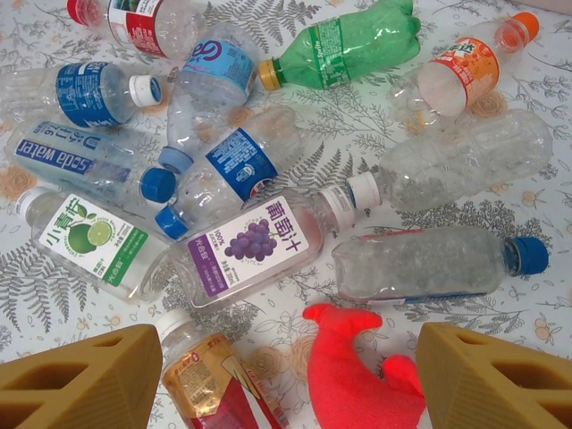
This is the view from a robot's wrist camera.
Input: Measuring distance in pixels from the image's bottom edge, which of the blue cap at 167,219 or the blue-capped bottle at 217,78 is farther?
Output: the blue-capped bottle
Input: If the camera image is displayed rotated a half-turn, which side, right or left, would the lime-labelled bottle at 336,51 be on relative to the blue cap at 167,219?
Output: left
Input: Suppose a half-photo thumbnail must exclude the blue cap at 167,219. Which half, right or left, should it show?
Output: right
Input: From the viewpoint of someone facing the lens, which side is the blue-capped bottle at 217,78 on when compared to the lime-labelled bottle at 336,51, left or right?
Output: right
